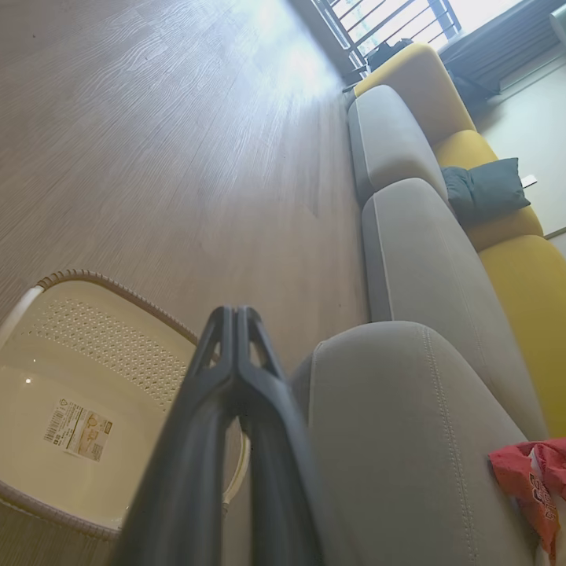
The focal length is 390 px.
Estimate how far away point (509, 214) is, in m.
1.821
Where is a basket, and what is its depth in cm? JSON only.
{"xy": [56, 423], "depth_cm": 47.2}
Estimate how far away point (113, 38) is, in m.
0.935
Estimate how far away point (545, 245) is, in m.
1.674
